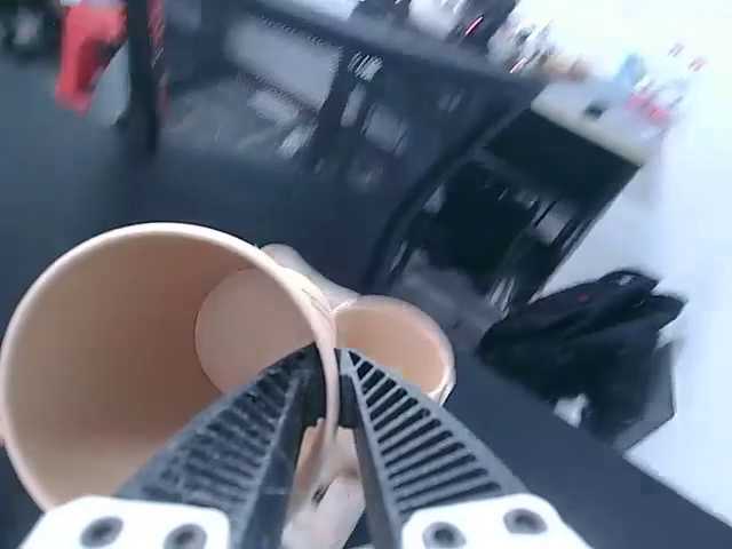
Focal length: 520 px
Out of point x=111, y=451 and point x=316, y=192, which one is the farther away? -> point x=316, y=192
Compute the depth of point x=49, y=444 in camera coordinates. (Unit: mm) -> around 134 mm
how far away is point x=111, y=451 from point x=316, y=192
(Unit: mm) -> around 556 mm
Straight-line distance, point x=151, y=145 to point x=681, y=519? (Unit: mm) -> around 680 mm
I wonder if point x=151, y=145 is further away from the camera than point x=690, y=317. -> no
